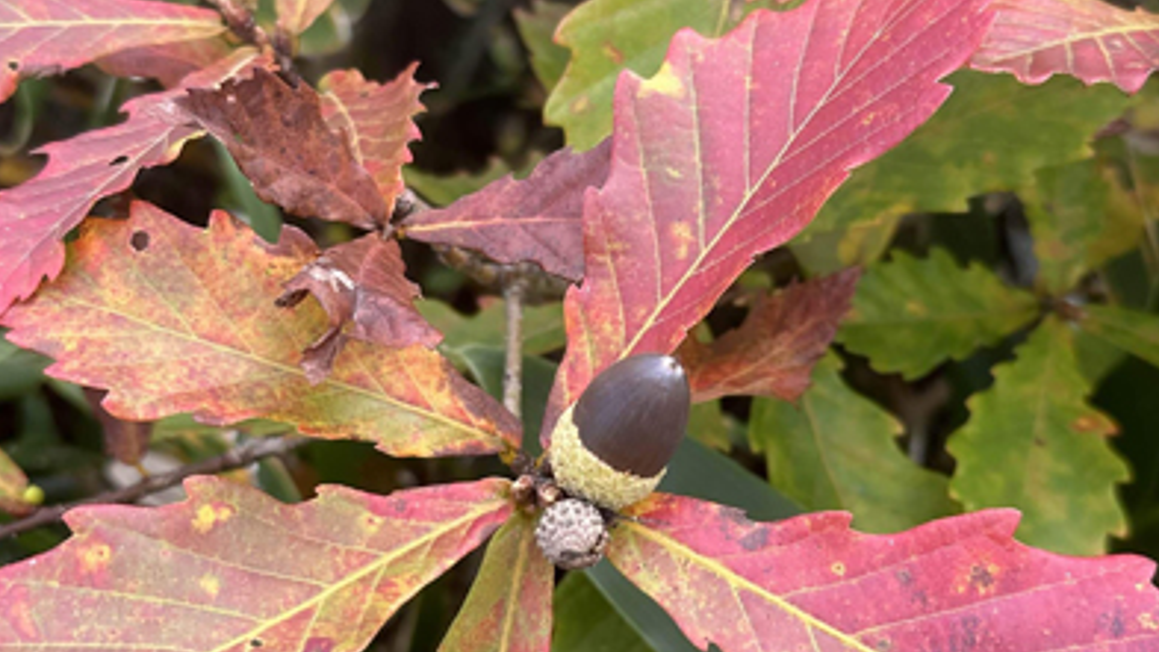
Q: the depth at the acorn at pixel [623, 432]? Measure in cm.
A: It's about 18.8 centimeters away.
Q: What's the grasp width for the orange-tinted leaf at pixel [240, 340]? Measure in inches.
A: About 1.0 inches across.
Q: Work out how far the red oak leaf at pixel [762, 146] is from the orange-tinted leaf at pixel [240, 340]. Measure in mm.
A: roughly 78 millimeters
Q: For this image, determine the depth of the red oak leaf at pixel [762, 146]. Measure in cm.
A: It's 20.0 centimeters away.
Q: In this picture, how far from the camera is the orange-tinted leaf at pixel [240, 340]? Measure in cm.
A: 20.6 centimeters.
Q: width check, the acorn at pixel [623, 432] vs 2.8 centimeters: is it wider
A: No
